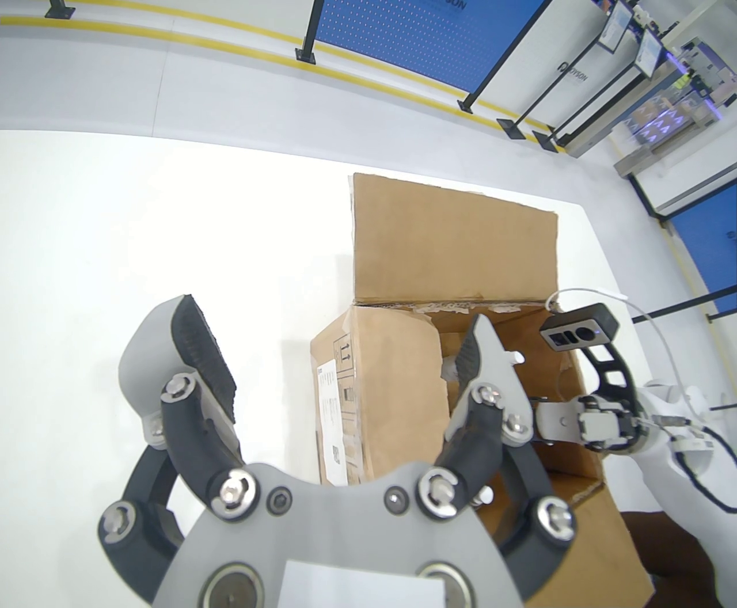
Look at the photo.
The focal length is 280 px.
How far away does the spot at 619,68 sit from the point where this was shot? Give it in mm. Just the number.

2142

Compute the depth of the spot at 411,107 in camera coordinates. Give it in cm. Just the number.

209.2

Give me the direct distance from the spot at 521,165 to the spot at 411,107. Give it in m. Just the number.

1.171

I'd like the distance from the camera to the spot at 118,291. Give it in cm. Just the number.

32.2

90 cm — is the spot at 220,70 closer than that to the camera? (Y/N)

N

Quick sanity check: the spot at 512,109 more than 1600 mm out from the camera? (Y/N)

Y

